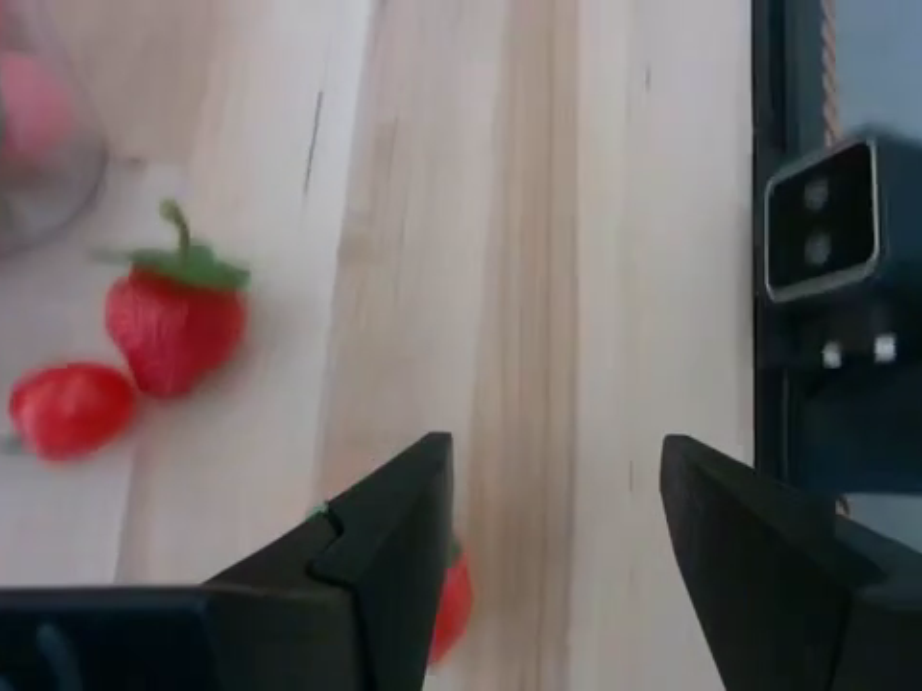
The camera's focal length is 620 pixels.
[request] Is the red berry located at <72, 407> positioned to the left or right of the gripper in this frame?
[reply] left
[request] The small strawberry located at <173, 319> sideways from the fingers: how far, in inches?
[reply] 3.5 inches left
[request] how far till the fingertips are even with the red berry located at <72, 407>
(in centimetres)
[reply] 3.5 centimetres
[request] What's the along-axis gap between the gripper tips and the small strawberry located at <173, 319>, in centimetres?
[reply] 4.4 centimetres
